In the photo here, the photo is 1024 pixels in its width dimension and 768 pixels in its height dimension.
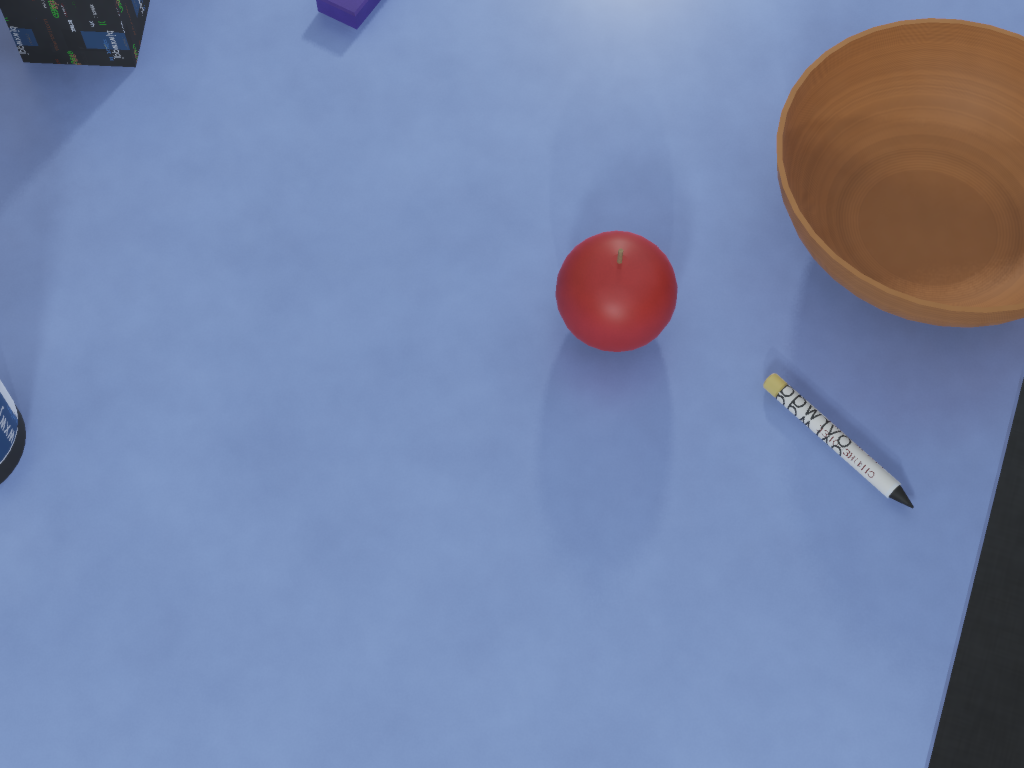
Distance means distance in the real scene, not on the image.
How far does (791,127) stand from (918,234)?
9.4cm

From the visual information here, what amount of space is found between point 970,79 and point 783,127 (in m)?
0.13

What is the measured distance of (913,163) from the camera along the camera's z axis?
877 millimetres

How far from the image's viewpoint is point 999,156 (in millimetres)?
870

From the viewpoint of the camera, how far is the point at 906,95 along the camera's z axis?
872 millimetres

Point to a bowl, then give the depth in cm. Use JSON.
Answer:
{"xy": [913, 169], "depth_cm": 87.6}

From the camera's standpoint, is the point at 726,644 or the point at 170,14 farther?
the point at 170,14

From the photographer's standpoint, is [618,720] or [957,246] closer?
[618,720]

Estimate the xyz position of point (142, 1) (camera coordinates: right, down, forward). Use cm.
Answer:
(-21.7, -22.4, 92.3)

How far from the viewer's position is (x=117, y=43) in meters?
0.90

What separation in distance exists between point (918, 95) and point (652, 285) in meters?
0.21

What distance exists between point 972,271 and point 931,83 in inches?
4.30

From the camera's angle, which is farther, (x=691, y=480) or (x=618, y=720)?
(x=691, y=480)

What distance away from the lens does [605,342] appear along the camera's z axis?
31.35 inches

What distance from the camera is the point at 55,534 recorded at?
2.560 ft

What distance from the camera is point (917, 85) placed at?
0.87 metres

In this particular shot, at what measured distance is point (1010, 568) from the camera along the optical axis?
1.55m

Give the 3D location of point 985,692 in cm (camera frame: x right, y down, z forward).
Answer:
(45.0, 29.3, 149.7)
